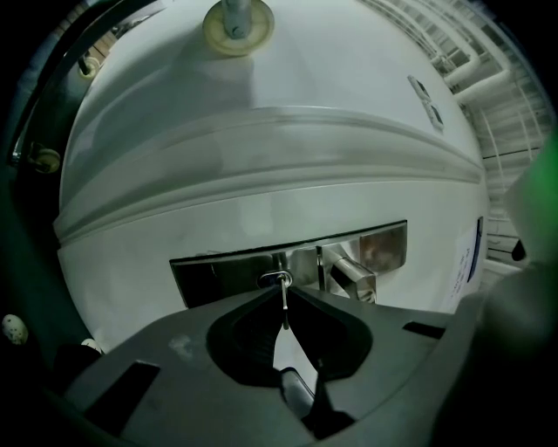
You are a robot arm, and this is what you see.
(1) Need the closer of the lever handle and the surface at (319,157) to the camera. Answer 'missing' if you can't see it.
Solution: the lever handle
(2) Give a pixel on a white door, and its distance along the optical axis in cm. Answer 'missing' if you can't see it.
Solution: (261,157), 14 cm
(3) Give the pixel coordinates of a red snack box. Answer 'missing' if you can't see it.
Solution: missing
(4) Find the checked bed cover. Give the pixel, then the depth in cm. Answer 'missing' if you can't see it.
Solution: missing
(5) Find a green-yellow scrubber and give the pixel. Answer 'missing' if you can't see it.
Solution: missing
